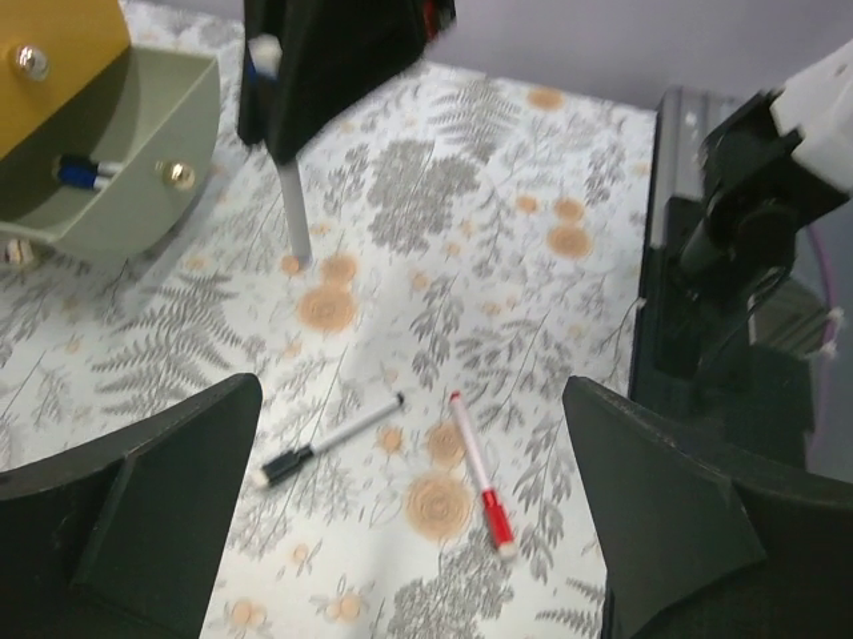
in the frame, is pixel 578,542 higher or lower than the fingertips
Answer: In the frame, pixel 578,542 appears lower than the fingertips.
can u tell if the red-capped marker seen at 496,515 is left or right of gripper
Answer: To line up with the red-capped marker seen at 496,515, the gripper must shift right.
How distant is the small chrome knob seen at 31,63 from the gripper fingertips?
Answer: Distance from the claw tips to the small chrome knob seen at 31,63 is estimated at 374 mm.
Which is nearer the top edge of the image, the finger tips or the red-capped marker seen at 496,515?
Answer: The finger tips are nearer the top of the image than the red-capped marker seen at 496,515.
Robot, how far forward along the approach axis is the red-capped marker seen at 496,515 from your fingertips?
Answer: Along where the gripper points, the separation between its tips and the red-capped marker seen at 496,515 is 31 mm.
